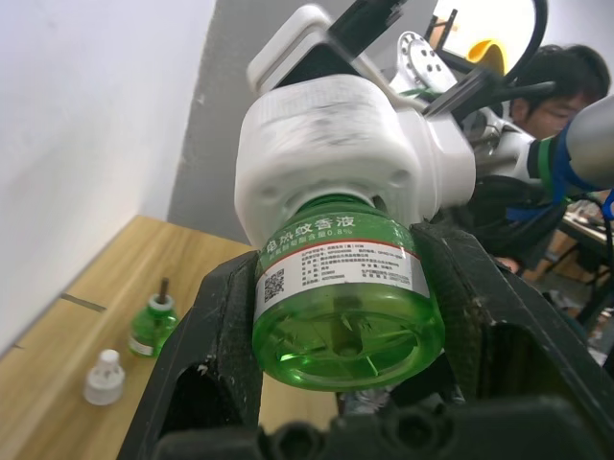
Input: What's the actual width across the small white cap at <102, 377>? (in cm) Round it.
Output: roughly 3 centimeters
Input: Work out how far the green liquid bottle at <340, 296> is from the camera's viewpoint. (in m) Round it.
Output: roughly 0.07 meters
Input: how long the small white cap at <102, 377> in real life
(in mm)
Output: roughly 43 millimeters
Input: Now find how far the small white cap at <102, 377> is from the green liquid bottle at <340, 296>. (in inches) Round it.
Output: roughly 11 inches
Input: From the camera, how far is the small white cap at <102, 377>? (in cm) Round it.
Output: roughly 27 centimeters
